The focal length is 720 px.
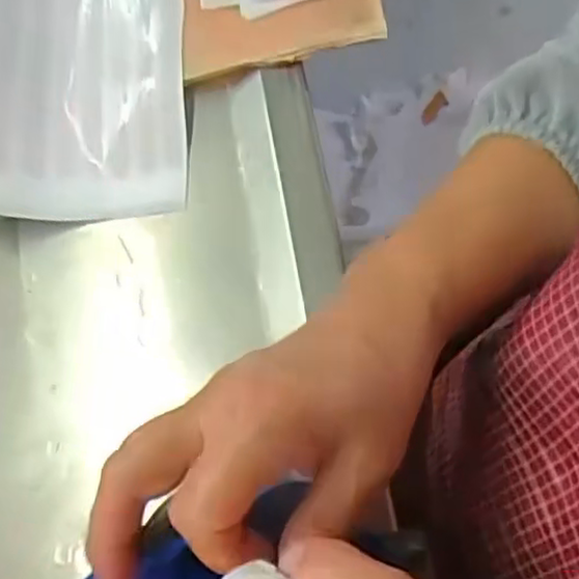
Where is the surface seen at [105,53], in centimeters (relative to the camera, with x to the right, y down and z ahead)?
(-11.2, -14.4, 46.1)

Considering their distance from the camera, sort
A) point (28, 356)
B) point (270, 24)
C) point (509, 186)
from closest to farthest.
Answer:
point (509, 186), point (28, 356), point (270, 24)

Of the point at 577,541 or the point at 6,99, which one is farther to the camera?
the point at 6,99

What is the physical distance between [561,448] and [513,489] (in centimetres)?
3.3

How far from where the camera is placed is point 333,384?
24.0cm

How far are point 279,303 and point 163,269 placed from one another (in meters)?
0.065

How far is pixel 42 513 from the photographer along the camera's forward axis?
1.134 ft

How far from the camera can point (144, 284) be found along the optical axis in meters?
0.382

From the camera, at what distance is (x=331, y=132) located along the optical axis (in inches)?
46.61

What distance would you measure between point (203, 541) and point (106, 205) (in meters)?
0.224

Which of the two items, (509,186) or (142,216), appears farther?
(142,216)

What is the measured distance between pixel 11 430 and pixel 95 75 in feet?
0.710

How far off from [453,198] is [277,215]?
109 millimetres

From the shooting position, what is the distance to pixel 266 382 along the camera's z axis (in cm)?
24.2

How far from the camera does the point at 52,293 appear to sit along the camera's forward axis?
0.388 metres

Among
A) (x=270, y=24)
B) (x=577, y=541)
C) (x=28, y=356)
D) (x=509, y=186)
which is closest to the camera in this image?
(x=577, y=541)

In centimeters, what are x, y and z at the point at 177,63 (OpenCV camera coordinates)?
(-6.3, -12.9, 42.9)

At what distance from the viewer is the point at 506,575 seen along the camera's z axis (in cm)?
30.0

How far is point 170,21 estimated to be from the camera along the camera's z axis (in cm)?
44.5

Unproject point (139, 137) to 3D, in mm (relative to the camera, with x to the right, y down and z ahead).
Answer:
(-82, -84, 414)

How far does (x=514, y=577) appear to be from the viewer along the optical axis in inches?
11.63

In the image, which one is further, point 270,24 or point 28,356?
point 270,24

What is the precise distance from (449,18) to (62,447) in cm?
88.8
